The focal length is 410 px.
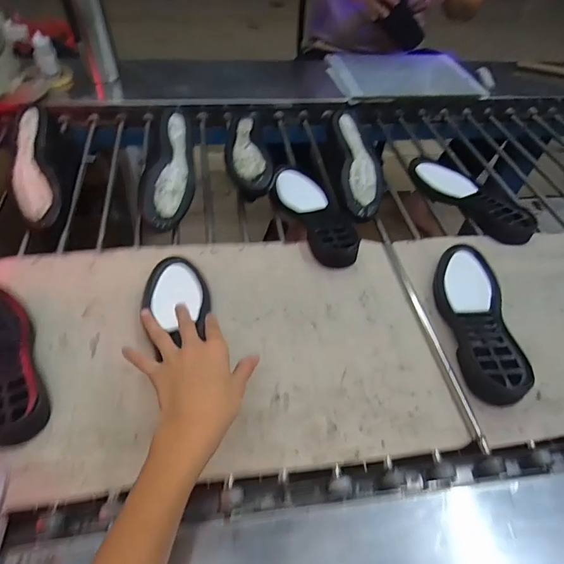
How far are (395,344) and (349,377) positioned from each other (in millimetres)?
83

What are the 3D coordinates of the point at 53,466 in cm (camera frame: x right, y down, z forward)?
(-23.8, 19.3, 43.1)

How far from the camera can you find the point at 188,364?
0.39 m

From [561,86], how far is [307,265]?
0.88m

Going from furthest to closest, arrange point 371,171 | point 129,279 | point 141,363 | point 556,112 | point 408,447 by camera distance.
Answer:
point 556,112
point 371,171
point 129,279
point 408,447
point 141,363

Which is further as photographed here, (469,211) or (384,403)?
(469,211)

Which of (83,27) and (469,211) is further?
(83,27)

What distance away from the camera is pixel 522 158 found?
2.835 feet

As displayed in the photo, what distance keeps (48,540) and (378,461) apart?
1.118 feet

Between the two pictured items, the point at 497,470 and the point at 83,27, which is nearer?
the point at 497,470

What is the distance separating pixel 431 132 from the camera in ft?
3.11

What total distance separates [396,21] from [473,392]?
1024 mm

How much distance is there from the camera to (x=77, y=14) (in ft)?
2.82

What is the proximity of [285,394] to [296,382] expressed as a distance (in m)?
0.02

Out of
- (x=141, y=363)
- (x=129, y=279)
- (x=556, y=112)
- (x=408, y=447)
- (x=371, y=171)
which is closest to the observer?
(x=141, y=363)

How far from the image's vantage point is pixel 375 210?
2.356ft

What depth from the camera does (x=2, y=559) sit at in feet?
1.19

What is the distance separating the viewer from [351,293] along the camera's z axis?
608mm

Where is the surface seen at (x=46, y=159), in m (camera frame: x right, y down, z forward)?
(-0.388, -0.201, 0.681)

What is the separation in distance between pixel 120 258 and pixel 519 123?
0.94 metres

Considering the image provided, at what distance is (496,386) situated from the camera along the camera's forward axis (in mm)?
498

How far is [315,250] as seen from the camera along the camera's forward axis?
0.65 m

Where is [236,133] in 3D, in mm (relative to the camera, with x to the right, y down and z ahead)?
(-87, -281, 784)
